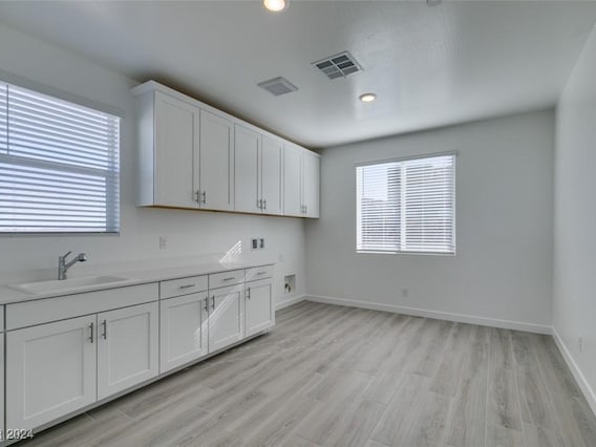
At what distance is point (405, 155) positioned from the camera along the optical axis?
446cm

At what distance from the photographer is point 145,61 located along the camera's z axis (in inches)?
103

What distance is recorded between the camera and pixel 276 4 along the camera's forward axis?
1.91 m

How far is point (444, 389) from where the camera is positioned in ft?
7.75

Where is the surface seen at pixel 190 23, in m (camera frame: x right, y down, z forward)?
(-0.75, -1.41, 2.14)

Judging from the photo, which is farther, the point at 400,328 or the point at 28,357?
the point at 400,328

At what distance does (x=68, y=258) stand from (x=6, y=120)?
1080 millimetres

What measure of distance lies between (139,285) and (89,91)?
5.68 feet

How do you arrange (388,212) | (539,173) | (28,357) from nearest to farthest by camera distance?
(28,357) → (539,173) → (388,212)

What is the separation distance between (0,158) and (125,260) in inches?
44.6

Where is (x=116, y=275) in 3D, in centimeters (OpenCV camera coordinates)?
(-153, 44, 260)

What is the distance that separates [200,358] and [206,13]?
2817 mm

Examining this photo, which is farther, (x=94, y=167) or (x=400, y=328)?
(x=400, y=328)

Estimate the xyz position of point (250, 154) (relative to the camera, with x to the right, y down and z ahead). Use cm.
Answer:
(-59, -86, 378)

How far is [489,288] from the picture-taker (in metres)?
3.83

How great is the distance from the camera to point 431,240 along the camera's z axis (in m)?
4.26

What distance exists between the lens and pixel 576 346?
8.09 ft

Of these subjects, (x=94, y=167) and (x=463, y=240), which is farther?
(x=463, y=240)

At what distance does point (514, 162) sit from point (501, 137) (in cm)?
36

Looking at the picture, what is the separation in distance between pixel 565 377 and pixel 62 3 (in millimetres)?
4772

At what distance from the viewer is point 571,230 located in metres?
2.66

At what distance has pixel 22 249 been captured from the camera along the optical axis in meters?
2.26

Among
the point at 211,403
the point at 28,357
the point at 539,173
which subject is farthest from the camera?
the point at 539,173
